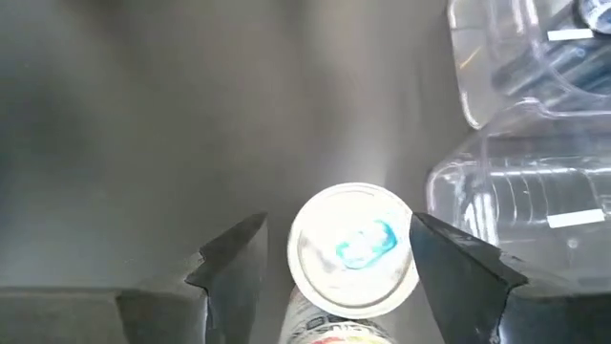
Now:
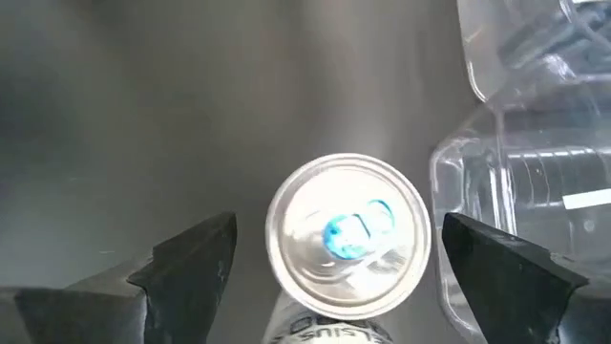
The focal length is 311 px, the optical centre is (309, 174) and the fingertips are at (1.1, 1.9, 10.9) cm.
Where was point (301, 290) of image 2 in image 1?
[316, 293]
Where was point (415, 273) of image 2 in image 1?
[410, 281]
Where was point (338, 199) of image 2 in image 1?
[346, 218]
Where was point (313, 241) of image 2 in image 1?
[327, 253]
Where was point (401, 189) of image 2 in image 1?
[399, 212]
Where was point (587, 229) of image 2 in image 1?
[571, 247]
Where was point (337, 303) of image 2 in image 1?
[345, 305]
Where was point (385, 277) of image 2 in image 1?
[384, 284]
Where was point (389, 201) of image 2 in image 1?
[388, 220]
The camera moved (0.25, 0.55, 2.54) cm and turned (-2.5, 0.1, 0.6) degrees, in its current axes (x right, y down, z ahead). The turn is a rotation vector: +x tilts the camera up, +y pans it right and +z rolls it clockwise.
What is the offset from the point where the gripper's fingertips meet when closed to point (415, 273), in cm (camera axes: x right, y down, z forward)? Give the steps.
Same point in image 1: (410, 281)
Lens distortion: small
Corrected for the turn = (410, 281) rotated by (2.5, -0.1, -0.6) degrees = (409, 265)
Parallax in y = 265 − 273 = -8 px, too small to triangulate
Estimated depth ≈ 9.1 cm
Right of the camera = (x − centre x) × depth ÷ focal length = (415 − 309) × 9.1 ÷ 311 = 3.1 cm
Down from the camera = (y − centre y) × depth ÷ focal length = (273 − 174) × 9.1 ÷ 311 = 2.9 cm
Offset = (right, down, depth) − fingertips = (3.1, 2.9, 9.1) − (1.1, 1.9, 10.9) = (2.0, 1.0, -1.8) cm
Between the fingers? maybe
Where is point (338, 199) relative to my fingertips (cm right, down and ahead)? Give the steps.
Same point in image 1: (346, 218)
Lens distortion: small
Corrected for the turn = (346, 218) rotated by (2.5, -0.1, -0.6) degrees = (346, 204)
Parallax in x = 346 − 338 = 8 px, too small to triangulate
Estimated depth ≈ 9.6 cm
Right of the camera = (x − centre x) × depth ÷ focal length = (338 − 309) × 9.6 ÷ 311 = 0.9 cm
Down from the camera = (y − centre y) × depth ÷ focal length = (199 − 174) × 9.6 ÷ 311 = 0.8 cm
Offset = (right, down, depth) − fingertips = (0.9, 0.8, 9.6) − (1.1, 1.9, 10.9) = (-0.2, -1.1, -1.3) cm
Between the fingers? maybe
